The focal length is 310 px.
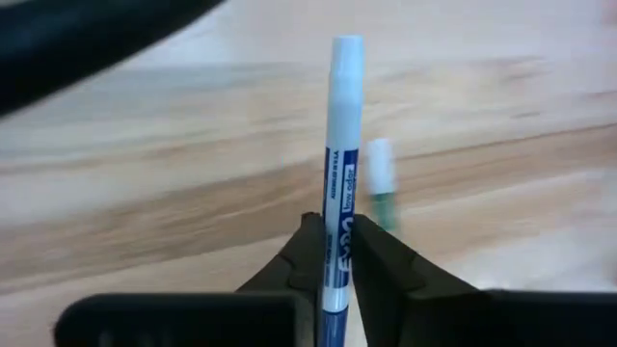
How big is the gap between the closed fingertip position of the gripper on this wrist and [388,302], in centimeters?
4.2

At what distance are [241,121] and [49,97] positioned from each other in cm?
7.3

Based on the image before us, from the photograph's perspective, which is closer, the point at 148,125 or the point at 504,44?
the point at 148,125

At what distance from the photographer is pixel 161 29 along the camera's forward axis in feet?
0.414

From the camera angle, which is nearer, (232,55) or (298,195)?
(232,55)

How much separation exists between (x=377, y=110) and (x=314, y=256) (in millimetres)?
114

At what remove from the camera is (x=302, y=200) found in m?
0.163

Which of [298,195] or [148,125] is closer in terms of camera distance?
[148,125]

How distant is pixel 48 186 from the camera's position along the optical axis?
124mm

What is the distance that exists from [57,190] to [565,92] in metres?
0.300

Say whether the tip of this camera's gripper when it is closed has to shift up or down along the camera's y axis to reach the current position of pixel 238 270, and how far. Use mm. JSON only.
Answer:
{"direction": "down", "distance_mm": 29}

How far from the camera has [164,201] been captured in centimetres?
14.0

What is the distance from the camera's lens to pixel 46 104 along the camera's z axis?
4.66 inches

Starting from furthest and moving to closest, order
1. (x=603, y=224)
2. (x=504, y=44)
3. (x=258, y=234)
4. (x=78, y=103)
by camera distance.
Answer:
(x=603, y=224) → (x=504, y=44) → (x=258, y=234) → (x=78, y=103)

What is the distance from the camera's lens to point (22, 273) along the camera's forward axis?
0.415 ft

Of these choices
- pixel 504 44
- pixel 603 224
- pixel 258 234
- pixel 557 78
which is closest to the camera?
pixel 258 234

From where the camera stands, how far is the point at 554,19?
7.80 inches

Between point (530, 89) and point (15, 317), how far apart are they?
0.986 ft

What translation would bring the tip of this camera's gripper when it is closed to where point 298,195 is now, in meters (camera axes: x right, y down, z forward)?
(-0.016, -0.009, 0.052)

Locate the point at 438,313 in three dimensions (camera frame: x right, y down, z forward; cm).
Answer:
(2.0, 2.2, 4.9)

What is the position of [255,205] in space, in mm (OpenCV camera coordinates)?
(-27, 14, 155)

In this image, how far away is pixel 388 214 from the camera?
0.183m

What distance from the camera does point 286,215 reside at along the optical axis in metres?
0.161

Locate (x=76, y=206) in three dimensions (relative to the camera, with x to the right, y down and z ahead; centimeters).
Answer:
(-9.7, 1.3, 12.8)

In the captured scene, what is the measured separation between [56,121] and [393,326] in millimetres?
139

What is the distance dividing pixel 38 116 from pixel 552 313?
161 mm

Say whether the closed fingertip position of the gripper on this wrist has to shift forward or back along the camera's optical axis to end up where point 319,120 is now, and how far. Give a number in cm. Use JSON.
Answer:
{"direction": "forward", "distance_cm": 4.8}
